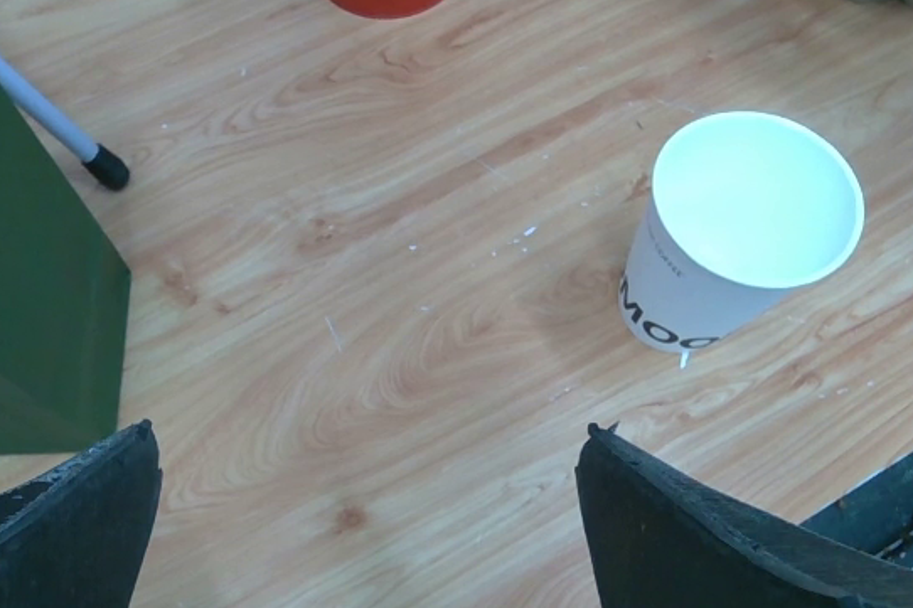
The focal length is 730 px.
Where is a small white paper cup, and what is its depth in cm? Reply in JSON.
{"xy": [752, 226], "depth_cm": 31.0}
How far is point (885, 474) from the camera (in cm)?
38.0
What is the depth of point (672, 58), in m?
0.476
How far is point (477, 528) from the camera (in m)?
0.373
